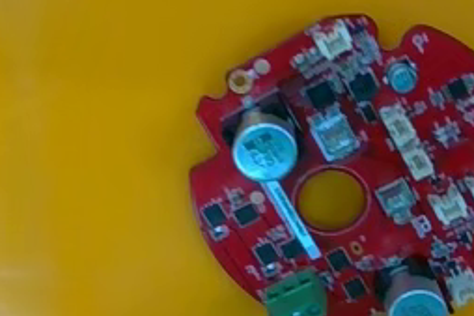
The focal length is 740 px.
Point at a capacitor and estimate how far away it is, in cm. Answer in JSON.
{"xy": [411, 303], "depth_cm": 19.5}
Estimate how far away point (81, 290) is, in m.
0.216
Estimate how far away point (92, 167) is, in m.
0.204
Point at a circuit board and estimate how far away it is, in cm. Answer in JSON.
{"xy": [433, 150], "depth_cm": 19.4}
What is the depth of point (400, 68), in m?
0.182
